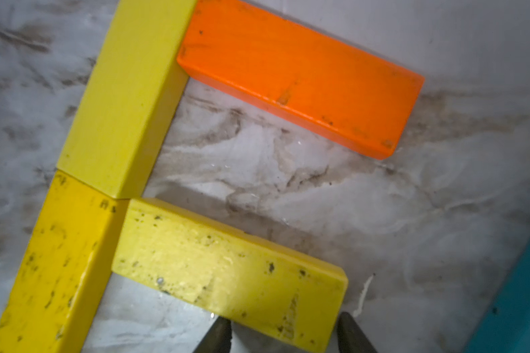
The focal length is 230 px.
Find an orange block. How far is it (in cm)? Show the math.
Position in the image: (301, 75)
Endpoints: (187, 29), (406, 120)
Apparent span = √((406 - 187)² + (120 - 29)²) = 237 px
True span ≈ 8.9 cm
Distance from the camera = focal length · true span / apparent span = 230 · 8.9 / 237 = 8.6 cm
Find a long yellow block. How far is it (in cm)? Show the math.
Position in the image: (227, 271)
Endpoints: (121, 233), (337, 314)
Apparent span = √((337 - 121)² + (314 - 233)²) = 231 px
True span ≈ 8.6 cm
Distance from the camera = focal length · true span / apparent span = 230 · 8.6 / 231 = 8.6 cm
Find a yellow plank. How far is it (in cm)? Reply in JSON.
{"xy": [138, 78], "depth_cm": 8.8}
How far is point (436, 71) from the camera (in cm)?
9.3
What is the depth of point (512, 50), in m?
0.090
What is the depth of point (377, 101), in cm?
8.2
